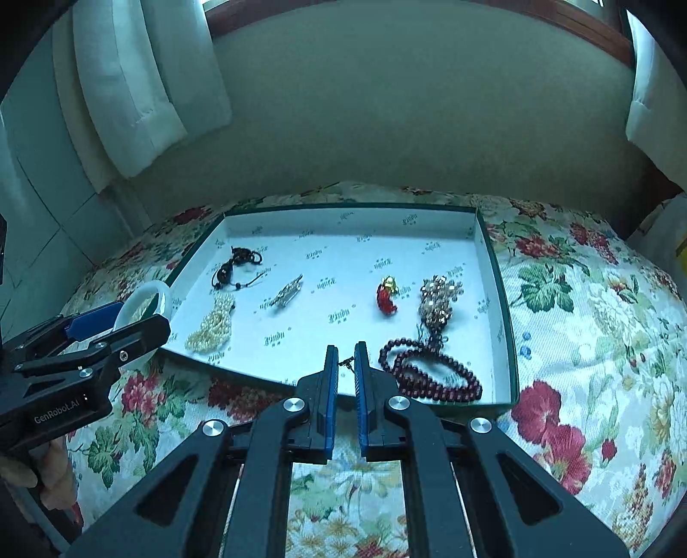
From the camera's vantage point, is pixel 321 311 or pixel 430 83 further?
pixel 430 83

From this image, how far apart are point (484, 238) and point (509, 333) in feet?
0.37

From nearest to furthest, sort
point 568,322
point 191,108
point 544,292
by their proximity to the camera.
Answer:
1. point 568,322
2. point 544,292
3. point 191,108

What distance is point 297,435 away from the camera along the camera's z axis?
0.219 ft

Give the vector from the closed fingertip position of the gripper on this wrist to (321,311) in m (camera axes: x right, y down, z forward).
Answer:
(-0.023, -0.015, 0.105)

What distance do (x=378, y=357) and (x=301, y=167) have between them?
1.245ft

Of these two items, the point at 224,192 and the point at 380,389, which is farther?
the point at 224,192

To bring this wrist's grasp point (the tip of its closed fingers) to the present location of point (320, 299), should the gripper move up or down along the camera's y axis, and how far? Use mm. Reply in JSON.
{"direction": "up", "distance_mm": 25}

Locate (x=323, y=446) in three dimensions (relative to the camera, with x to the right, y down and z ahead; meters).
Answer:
(-0.006, 0.044, 0.062)

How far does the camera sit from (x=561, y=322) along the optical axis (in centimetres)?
18.3

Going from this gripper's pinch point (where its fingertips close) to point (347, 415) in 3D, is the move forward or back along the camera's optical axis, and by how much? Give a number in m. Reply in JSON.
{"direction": "forward", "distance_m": 0.040}

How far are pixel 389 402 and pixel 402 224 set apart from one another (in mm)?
247

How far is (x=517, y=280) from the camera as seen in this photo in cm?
22.5

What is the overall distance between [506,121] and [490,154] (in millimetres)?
71

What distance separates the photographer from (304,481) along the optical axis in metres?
0.14

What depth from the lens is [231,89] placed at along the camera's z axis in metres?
0.34

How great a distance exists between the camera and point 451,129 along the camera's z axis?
1.156 ft

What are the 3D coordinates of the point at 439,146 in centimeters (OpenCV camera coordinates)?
(15.6, -23.5, 37.6)

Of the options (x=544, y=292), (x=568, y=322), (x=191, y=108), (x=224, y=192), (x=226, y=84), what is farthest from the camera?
(x=224, y=192)

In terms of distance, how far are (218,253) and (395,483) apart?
33.1 centimetres

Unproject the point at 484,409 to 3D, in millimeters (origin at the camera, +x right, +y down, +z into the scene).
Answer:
(82, 73, 129)

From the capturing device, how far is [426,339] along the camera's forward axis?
199mm

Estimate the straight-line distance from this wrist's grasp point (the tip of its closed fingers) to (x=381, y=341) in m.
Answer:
0.08

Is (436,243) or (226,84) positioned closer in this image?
(436,243)

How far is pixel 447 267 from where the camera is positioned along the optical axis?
0.814 ft

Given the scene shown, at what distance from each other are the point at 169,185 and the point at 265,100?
32.7 cm

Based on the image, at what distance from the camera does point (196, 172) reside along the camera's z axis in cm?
46.3
